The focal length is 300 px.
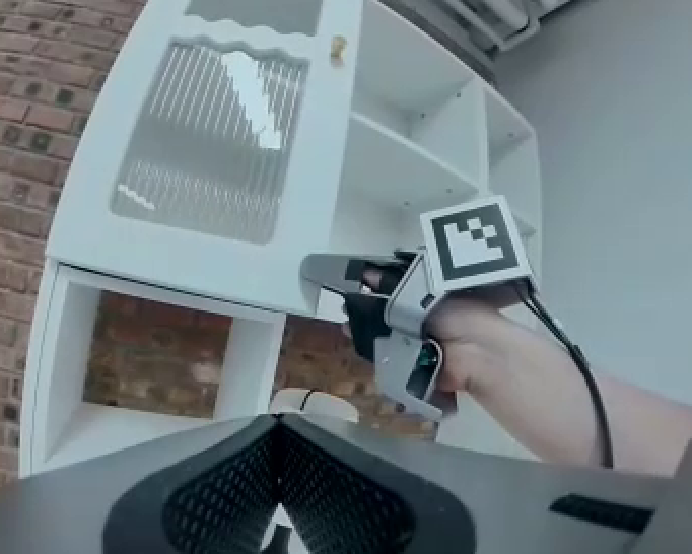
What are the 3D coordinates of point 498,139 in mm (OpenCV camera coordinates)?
(484, -416, 895)

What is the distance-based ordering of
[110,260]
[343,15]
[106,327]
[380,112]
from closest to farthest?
[110,260] → [343,15] → [106,327] → [380,112]

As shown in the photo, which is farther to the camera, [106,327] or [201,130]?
[106,327]

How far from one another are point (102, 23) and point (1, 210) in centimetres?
51.9

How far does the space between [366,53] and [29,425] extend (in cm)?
92.7

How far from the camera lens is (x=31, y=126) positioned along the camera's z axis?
384 mm

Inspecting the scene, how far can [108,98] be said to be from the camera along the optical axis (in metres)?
0.252

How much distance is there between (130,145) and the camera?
0.895 feet

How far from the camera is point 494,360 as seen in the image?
21.8 cm

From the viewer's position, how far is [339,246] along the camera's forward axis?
705mm

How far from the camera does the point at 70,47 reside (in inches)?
16.32

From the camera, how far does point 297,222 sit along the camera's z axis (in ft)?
1.215

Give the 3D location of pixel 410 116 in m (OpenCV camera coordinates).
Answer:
(0.203, -0.461, 0.849)

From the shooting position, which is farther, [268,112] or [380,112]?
[380,112]

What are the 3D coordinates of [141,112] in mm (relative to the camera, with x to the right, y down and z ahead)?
(-230, -197, 277)

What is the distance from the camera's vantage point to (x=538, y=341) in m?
0.213

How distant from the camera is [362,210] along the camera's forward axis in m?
0.741

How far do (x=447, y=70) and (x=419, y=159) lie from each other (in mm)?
331

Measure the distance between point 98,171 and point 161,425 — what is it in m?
0.434

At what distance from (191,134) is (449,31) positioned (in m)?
1.471

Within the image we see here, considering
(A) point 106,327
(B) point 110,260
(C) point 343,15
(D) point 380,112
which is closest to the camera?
(B) point 110,260

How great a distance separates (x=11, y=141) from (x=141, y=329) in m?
0.509

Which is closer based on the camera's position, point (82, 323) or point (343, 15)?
point (82, 323)
